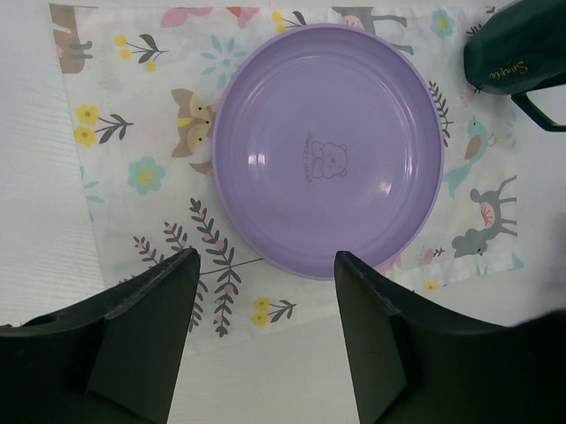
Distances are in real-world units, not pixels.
Input: Please give distance of point <150, 41> from point <344, 375>.
Output: around 32.1 centimeters
Input: What's the length of the vector from the plate at <327, 151> to point <149, 262>?
Output: around 16.6 centimeters
